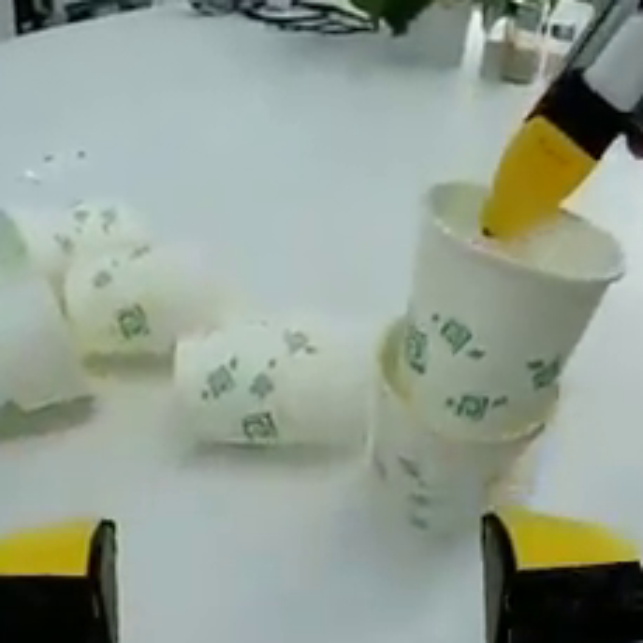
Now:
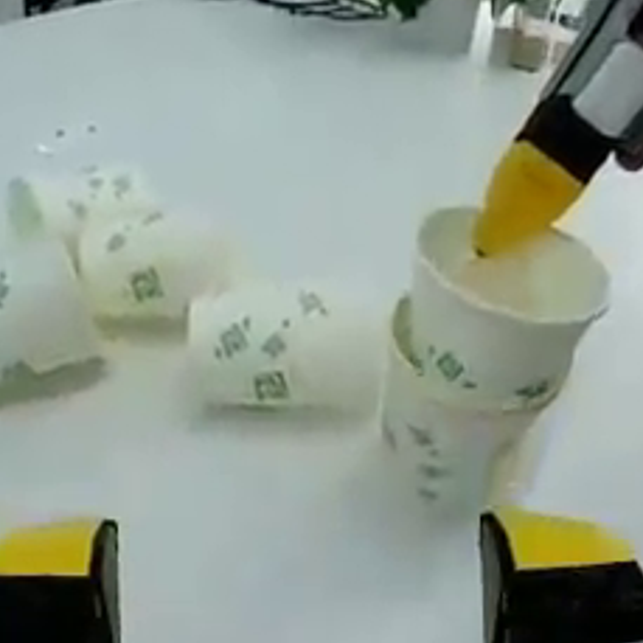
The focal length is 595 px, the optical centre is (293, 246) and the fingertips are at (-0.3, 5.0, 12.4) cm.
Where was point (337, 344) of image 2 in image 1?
[325, 382]
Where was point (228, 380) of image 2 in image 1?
[217, 420]
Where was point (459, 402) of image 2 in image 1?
[452, 431]
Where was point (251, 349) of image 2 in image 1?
[238, 390]
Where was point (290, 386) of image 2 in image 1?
[279, 425]
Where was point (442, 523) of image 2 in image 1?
[438, 543]
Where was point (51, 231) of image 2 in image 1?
[37, 267]
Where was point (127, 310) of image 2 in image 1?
[115, 347]
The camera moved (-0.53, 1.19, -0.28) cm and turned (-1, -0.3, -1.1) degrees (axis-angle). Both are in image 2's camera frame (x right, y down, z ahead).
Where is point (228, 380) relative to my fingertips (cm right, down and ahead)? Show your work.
Match in image 1: (217, 420)
Lens distortion: too large to triangulate
Estimated depth ≈ 26.1 cm
Right of the camera = (x - centre x) · depth / focal length = (228 - 293) · 26.1 / 595 = -2.9 cm
Down from the camera = (y - centre y) · depth / focal length = (380 - 246) · 26.1 / 595 = 5.9 cm
Offset = (right, down, depth) - fingertips = (-2.9, 5.9, 26.1) - (-0.3, 5.0, 12.4) = (-2.6, 0.9, 13.7) cm
Between the fingers? no
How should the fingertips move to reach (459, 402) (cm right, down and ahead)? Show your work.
Match in image 1: (452, 431)
Lens distortion: too large to triangulate
Estimated depth ≈ 19.6 cm
Right of the camera ≈ 5.7 cm
Down from the camera ≈ 5.4 cm
Offset = (right, down, depth) - fingertips = (5.7, 5.4, 19.6) - (-0.3, 5.0, 12.4) = (6.0, 0.4, 7.2) cm
Between the fingers? no
